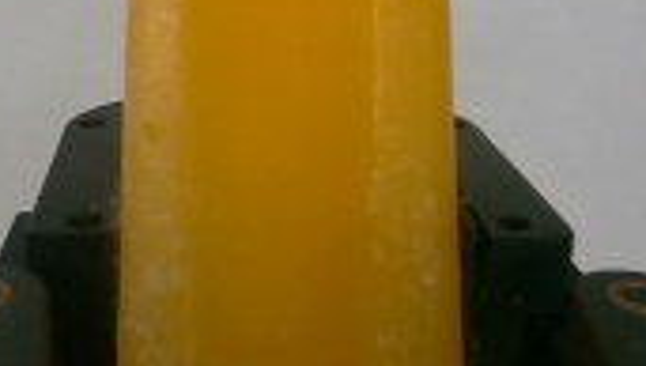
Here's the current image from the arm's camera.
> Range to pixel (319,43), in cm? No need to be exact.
8 cm
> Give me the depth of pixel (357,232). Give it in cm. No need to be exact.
8 cm
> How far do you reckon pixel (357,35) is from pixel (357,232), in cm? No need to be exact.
2 cm
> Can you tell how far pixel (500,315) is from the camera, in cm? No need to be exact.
8 cm
